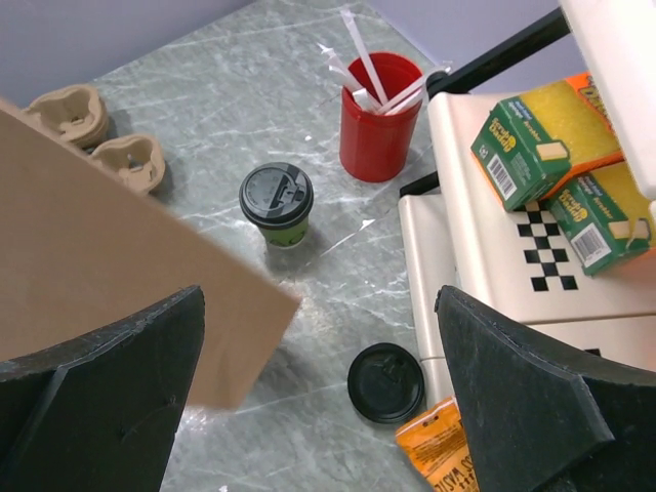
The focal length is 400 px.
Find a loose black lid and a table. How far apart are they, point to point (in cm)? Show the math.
Loose black lid: pixel (384, 382), depth: about 49.5 cm
Table: pixel (237, 92), depth: about 69.3 cm
Gap in the image plane: about 48.9 cm
Depth gap = 69.3 - 49.5 = 19.8 cm
Total distance = sqrt(gap in the image plane^2 + depth gap^2) = sqrt(48.9^2 + 19.8^2) = 52.8 cm
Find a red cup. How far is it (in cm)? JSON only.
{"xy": [379, 120], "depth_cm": 49.5}
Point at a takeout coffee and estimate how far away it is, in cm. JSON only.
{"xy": [278, 203], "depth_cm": 48.0}
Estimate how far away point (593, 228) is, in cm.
30.5
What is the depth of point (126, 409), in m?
0.09
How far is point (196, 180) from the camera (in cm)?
62.5
